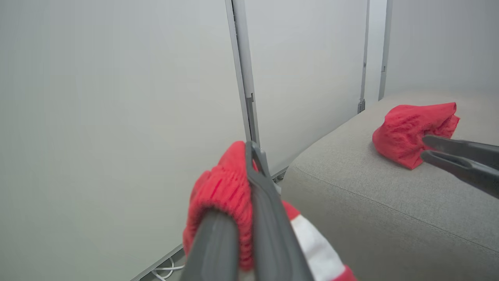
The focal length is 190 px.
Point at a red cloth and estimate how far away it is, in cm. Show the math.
Location: (413, 121)
Edge pixels: (384, 155), (442, 103)
Apparent size = sqrt((442 - 384)**2 + (155 - 103)**2) = 78 px
Actual size ~ 15.9 cm
Depth = focal length * actual size / apparent size = 190 * 15.9 / 78 = 38.7 cm
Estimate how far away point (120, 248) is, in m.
0.53
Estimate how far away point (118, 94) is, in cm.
45.5
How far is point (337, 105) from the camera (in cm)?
125.6
